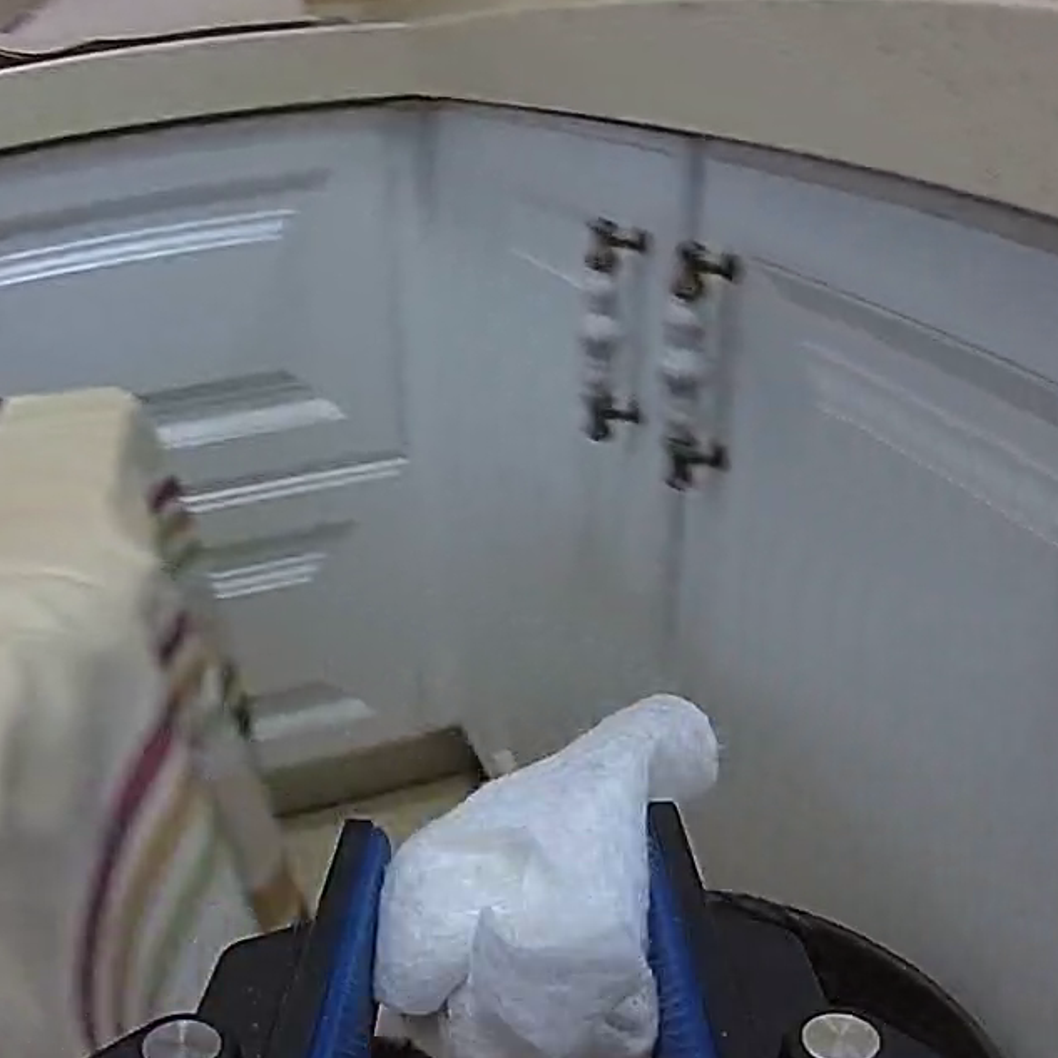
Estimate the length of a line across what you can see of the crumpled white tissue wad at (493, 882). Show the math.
Actual span ≈ 2.9 cm
Opposite edges: (391, 859), (649, 918)
Span in pixels = √((649 - 391)² + (918 - 859)²) = 265 px
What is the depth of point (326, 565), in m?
0.929
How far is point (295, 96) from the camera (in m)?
0.699
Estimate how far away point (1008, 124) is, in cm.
23.6
